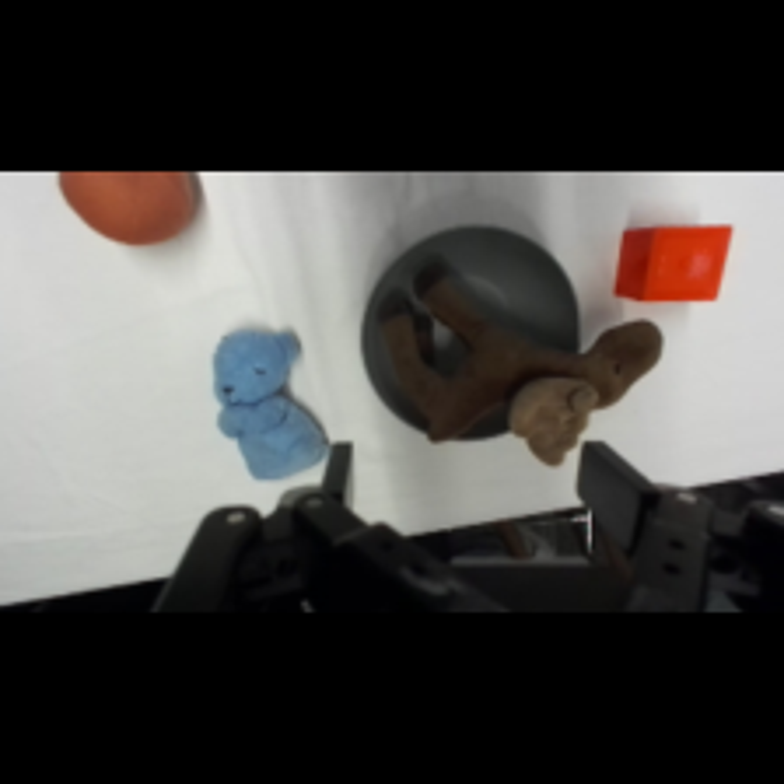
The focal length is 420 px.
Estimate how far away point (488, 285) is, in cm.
38.1
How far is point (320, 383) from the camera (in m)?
0.427
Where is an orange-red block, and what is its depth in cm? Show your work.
Pixel: (684, 264)
Opposite edges: (673, 229), (673, 299)
Size in the image = 299 − 229 = 70 px
Real size ≈ 5.3 cm
Depth = focal length × real size / size in the image = 420 × 5.3 / 70 = 31.8 cm
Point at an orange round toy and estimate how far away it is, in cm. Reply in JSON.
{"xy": [131, 208], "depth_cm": 32.3}
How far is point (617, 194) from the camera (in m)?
0.360
